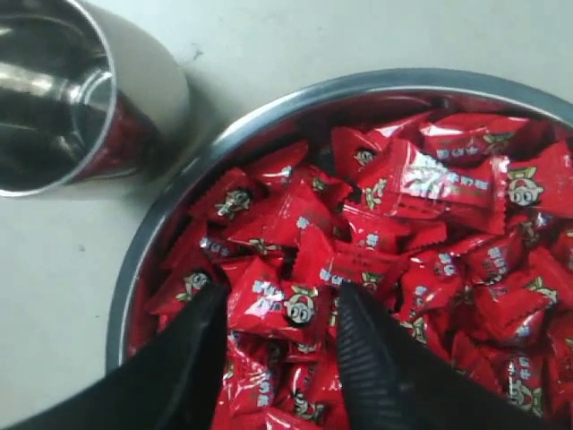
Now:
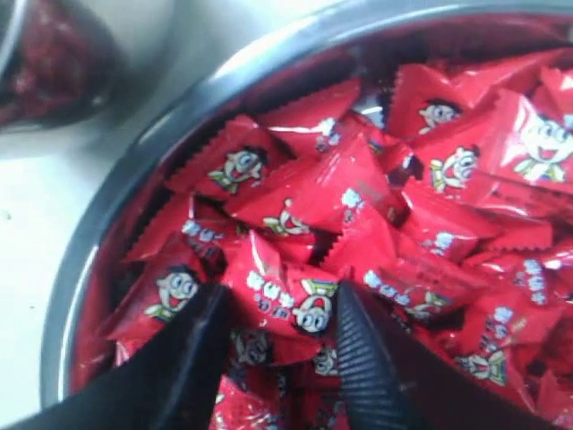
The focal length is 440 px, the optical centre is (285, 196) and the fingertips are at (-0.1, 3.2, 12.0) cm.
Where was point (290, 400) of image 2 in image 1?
[281, 368]
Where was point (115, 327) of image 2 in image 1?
[156, 306]
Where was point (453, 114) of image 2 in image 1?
[372, 156]
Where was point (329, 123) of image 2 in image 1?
[288, 170]
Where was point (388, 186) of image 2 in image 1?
[330, 211]
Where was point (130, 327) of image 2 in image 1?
[165, 307]
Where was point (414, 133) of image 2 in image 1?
[355, 171]
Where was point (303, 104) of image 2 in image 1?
[274, 158]
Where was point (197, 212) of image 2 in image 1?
[208, 233]
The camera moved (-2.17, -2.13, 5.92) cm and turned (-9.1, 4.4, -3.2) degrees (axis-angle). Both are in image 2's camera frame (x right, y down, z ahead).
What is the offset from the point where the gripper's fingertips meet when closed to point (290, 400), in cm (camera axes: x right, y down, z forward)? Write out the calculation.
Same point in image 1: (281, 368)
Lens distortion: small
Without the rotation = (281, 368) rotated by (9.1, -4.4, 3.2) degrees = (241, 291)
Disparity in y = 291 - 400 = -109 px
Pixels from centre = 291 - 196 = 95 px
Depth = (focal length * move down - pixels from centre * move ahead) / disparity = (440 * (-2.13) - 95 * 5.92) / (-109) = (-937.2 - 562.4) / (-109) = -1499.6 / (-109) = 13.8 cm
Right of the camera = (x - centre x) * depth / focal length = (290 - 285) * 13.8 / 440 = 0.2 cm
Down from the camera = (y - centre y) * depth / focal length = (400 - 196) * 13.8 / 440 = 6.4 cm
Offset = (right, down, depth) - fingertips = (0.2, 6.4, 13.8) - (-0.1, 3.2, 12.0) = (0.3, 3.2, 1.8) cm
Between the fingers? no
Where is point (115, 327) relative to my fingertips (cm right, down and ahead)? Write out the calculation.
Same point in image 1: (156, 306)
Lens distortion: small
Without the rotation = (156, 306) rotated by (9.1, -4.4, 3.2) degrees = (118, 228)
Disparity in y = 228 - 327 = -99 px
Pixels from centre = 228 - 196 = 32 px
Depth = (focal length * move down - pixels from centre * move ahead) / disparity = (440 * (-2.13) - 32 * 5.92) / (-99) = (-937.2 - 189.44) / (-99) = -1126.64 / (-99) = 11.4 cm
Right of the camera = (x - centre x) * depth / focal length = (115 - 285) * 11.4 / 440 = -4.4 cm
Down from the camera = (y - centre y) * depth / focal length = (327 - 196) * 11.4 / 440 = 3.4 cm
Offset = (right, down, depth) - fingertips = (-4.4, 3.4, 11.4) - (-0.1, 3.2, 12.0) = (-4.3, 0.2, -0.6) cm
Between the fingers? maybe
